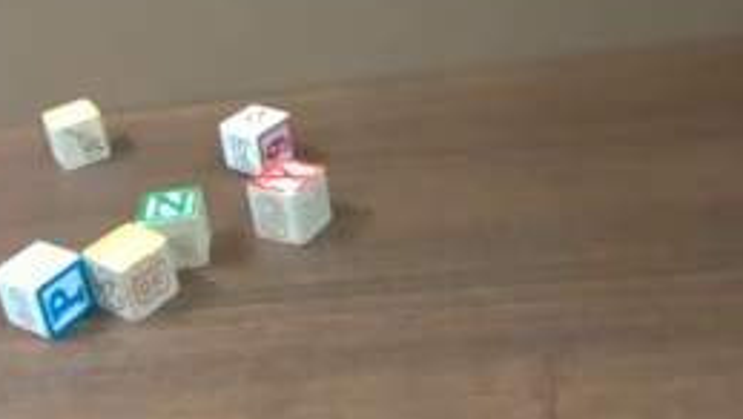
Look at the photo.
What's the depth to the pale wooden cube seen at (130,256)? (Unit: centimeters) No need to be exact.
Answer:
43 centimeters.
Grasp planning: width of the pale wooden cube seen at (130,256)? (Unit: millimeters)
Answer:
That'd be about 38 millimeters.
